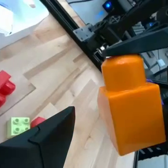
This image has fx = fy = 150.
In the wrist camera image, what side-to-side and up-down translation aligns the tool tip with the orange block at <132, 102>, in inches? Right: 0.3 inches; up: 0.7 inches
